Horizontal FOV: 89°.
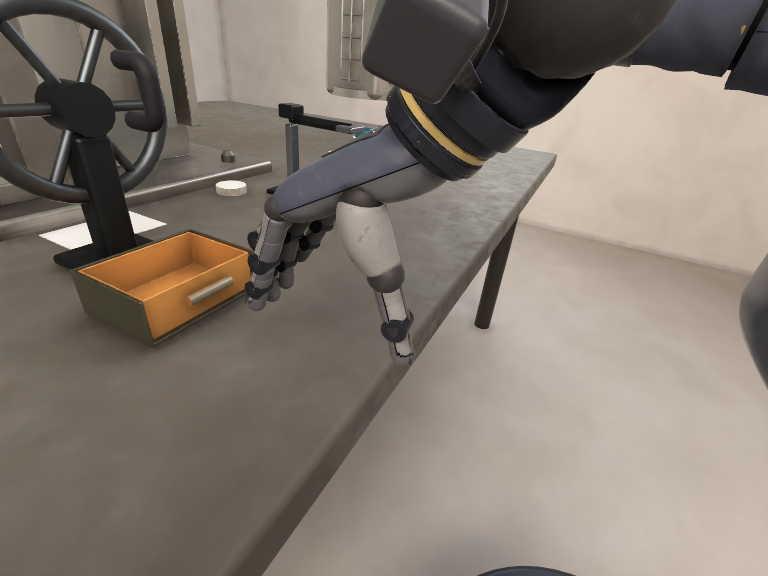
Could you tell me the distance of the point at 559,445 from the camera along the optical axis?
124.2 centimetres

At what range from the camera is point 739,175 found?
2.362 m

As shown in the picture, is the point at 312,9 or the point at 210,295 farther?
the point at 312,9

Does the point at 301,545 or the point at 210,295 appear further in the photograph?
the point at 301,545

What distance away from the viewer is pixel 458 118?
0.163m

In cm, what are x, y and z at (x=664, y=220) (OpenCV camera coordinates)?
(189.2, -45.5, 263.2)

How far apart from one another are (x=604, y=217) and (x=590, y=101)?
2.585 ft

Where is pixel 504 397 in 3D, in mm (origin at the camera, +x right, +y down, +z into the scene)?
(434, 395, 1406)

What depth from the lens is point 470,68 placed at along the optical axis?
0.130m

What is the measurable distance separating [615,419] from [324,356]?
136.7 centimetres

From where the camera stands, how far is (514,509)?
41.24 inches

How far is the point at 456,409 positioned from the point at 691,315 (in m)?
1.543

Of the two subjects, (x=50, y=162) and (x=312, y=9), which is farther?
(x=312, y=9)

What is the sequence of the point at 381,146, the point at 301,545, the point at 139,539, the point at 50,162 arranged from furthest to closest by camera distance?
the point at 301,545 → the point at 50,162 → the point at 139,539 → the point at 381,146

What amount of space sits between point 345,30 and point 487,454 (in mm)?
1354

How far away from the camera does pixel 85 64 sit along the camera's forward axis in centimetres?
39.9

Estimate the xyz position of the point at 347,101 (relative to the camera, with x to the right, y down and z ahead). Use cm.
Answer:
(-31.2, -159.2, 333.0)

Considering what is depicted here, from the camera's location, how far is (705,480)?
1175 mm

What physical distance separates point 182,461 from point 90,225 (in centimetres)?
33.9

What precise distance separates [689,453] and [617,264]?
1.533 m

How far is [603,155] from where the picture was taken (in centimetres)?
264.0

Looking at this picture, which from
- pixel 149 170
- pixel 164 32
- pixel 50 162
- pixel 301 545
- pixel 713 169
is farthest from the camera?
pixel 713 169

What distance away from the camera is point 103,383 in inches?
12.67
